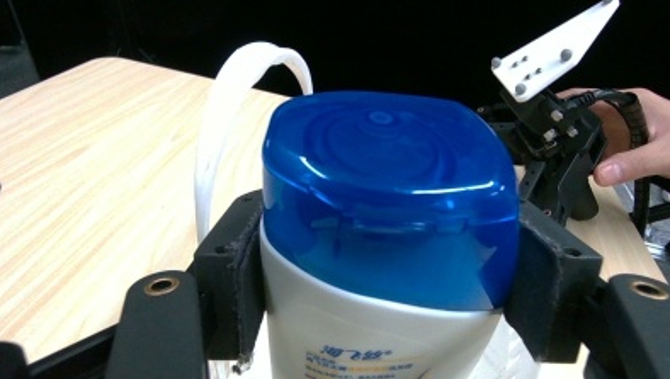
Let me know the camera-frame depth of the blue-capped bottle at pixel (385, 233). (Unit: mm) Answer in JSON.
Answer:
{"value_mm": 63}
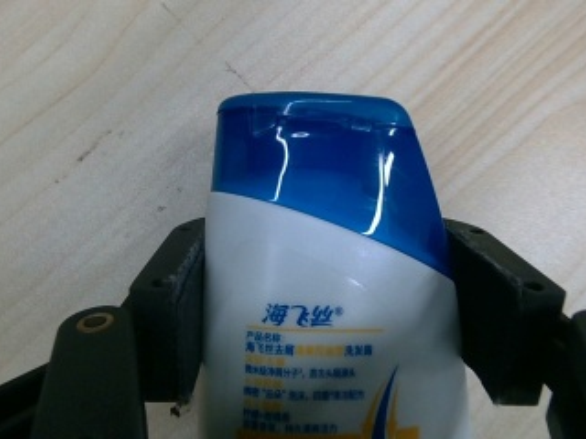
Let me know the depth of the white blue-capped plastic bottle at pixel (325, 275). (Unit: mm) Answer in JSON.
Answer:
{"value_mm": 64}
